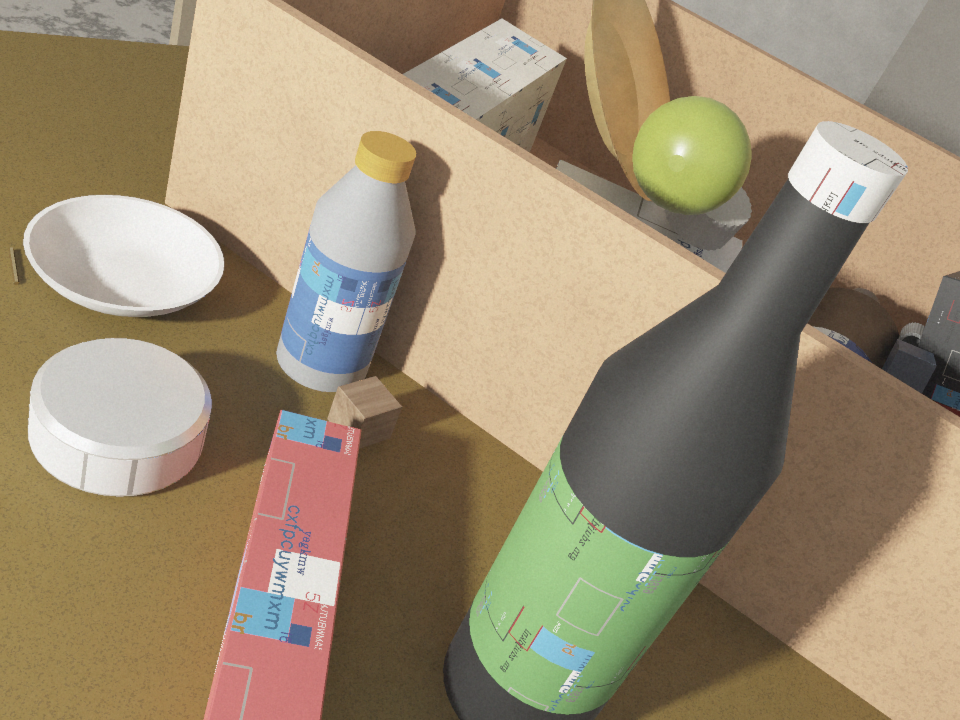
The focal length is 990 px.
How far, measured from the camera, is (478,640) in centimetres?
43.3

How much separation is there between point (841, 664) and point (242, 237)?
17.61 inches

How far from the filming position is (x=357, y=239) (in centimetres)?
52.2

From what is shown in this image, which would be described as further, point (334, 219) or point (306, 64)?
point (306, 64)

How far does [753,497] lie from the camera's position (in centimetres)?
34.8

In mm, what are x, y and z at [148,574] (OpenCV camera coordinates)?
(-153, 99, 456)

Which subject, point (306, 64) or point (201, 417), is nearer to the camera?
point (201, 417)

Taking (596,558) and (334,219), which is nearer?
(596,558)

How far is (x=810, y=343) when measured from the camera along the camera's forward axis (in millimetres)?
478

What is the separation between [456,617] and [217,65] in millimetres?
359

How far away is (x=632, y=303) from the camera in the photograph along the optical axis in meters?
0.520

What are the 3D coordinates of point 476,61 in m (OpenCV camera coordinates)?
(-0.003, -0.226, 0.747)

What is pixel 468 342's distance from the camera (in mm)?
588

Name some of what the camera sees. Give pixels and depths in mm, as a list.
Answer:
- cube (366,410): 547 mm
- can (118,416): 475 mm

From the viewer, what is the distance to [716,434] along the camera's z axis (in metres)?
0.332

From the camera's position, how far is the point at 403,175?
1.696 feet

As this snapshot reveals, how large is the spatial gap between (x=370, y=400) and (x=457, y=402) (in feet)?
0.244

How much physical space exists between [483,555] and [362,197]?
0.202 meters
